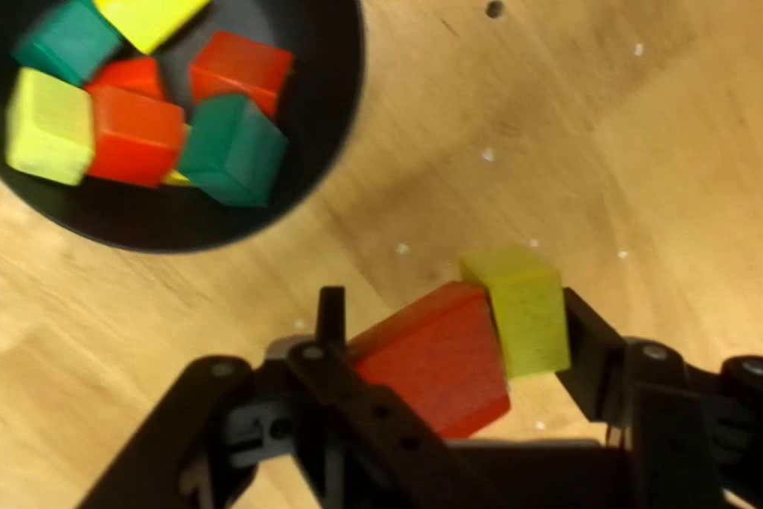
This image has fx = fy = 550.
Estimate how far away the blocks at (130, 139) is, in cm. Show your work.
Actual size ≈ 4.4 cm
Edge pixels: (122, 183), (139, 92)
Size in the image = √((139 − 122)² + (183 − 92)²) = 93 px
Distance = focal length × actual size ÷ size in the image = 550 × 4.4 ÷ 93 = 26.0 cm
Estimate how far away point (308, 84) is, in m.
0.279
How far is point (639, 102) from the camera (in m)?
0.316
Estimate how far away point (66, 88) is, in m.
0.245
